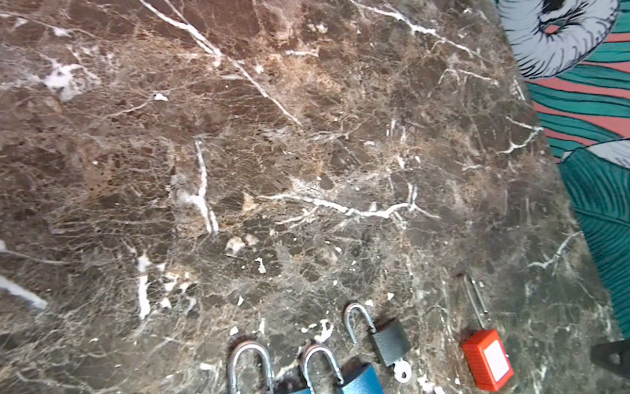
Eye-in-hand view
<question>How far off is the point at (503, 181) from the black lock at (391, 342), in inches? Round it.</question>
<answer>13 inches</answer>
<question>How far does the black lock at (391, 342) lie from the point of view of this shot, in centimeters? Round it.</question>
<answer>31 centimeters</answer>
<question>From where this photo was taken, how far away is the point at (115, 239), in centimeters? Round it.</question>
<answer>22 centimeters</answer>
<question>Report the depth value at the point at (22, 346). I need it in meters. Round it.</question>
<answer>0.18 meters</answer>
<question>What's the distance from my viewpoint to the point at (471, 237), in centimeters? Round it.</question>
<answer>44 centimeters</answer>
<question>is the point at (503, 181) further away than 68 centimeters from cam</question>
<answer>No</answer>
